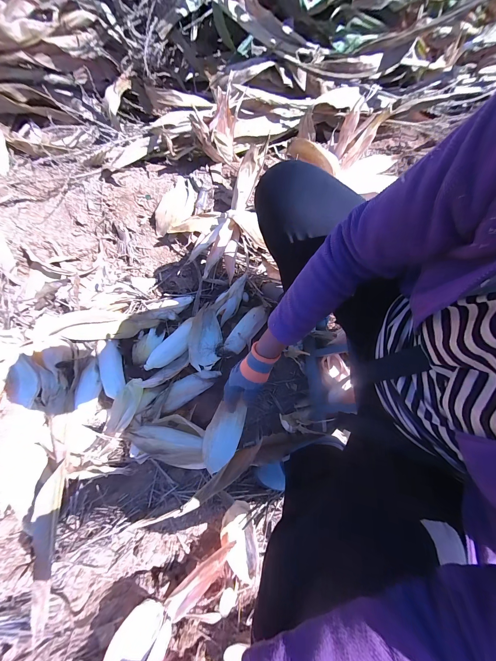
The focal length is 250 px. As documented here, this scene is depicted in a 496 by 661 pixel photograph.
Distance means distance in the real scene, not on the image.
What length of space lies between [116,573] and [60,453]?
1.033 ft

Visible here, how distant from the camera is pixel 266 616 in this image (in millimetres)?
276

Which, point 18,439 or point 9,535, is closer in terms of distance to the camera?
point 9,535

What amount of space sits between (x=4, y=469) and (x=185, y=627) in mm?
576

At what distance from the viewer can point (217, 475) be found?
1.518 feet

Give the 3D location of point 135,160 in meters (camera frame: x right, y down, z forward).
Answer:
(-0.348, -0.529, 0.782)

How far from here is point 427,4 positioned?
0.77m

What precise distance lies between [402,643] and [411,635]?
0.01 metres

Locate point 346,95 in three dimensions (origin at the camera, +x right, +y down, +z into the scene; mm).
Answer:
(303, -724, 776)

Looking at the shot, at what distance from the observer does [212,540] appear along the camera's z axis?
1.959ft

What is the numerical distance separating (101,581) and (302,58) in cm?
155.5

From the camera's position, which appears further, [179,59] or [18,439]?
[179,59]

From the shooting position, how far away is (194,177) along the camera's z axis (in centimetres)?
77.4

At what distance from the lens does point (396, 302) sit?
0.38 m

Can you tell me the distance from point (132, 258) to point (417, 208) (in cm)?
78.8

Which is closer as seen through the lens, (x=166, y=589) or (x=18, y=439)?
(x=166, y=589)

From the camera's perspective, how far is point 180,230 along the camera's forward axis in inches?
29.25

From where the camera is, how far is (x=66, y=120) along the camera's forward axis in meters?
0.89

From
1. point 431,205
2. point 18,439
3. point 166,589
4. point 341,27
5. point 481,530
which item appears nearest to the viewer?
point 431,205

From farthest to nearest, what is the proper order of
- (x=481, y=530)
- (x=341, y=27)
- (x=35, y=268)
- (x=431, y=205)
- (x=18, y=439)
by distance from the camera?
(x=341, y=27), (x=35, y=268), (x=18, y=439), (x=481, y=530), (x=431, y=205)

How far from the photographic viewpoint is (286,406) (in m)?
0.74

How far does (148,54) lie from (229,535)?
4.493ft

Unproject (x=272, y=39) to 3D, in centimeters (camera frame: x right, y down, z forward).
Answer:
(7.5, -87.4, 75.8)
